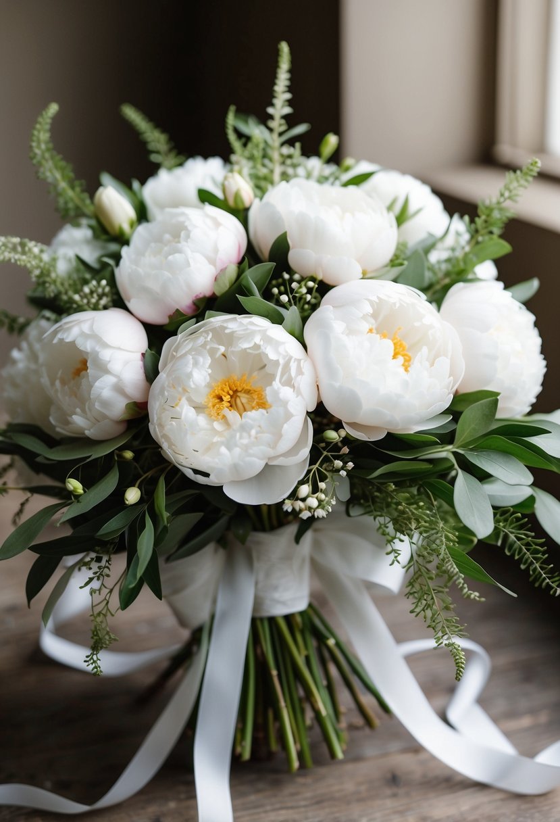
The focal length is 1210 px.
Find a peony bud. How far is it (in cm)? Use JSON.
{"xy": [114, 212], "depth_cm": 82.3}
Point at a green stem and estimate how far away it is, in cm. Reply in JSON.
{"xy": [277, 693], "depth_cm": 84.5}
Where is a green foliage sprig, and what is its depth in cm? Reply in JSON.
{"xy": [57, 170], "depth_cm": 86.9}
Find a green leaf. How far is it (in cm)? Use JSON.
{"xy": [473, 569], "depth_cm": 73.4}
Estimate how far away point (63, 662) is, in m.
0.938
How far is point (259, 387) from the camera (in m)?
0.702
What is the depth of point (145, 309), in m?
0.748
